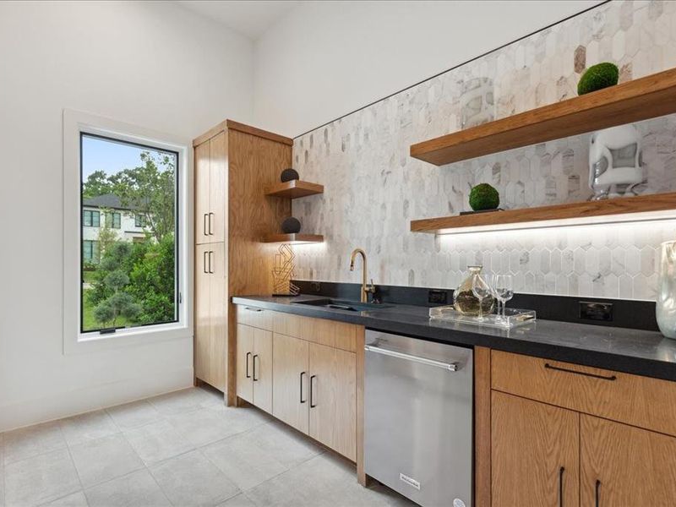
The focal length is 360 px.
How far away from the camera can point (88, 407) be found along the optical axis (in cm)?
291

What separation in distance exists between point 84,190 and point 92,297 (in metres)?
0.90

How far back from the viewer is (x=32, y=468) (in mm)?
2087

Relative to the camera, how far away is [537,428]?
4.38 ft

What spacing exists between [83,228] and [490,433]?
10.8ft

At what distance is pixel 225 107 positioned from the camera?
3.83 metres

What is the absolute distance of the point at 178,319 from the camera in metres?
3.54

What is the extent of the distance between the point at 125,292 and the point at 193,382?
108 centimetres

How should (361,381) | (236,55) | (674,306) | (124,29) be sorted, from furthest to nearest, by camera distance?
(236,55), (124,29), (361,381), (674,306)

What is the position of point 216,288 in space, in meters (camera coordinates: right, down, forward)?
(-1.09, 0.31, 3.23)

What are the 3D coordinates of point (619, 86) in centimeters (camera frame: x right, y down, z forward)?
(112, -67, 146)

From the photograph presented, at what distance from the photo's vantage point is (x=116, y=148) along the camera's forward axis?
3.19 m

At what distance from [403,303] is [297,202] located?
4.94ft

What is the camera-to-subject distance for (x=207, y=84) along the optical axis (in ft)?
12.1

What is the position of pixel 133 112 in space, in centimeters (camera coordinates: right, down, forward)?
(-183, -126, 320)

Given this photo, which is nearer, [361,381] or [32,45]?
[361,381]

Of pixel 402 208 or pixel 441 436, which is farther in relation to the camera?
pixel 402 208

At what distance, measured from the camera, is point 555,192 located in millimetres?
1900

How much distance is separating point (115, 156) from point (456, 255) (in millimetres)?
3007

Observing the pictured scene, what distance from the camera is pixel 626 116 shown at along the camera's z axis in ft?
5.31

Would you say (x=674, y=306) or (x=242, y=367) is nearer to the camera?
(x=674, y=306)

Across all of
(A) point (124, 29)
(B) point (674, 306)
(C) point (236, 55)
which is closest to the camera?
(B) point (674, 306)

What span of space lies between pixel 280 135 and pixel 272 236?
3.43ft
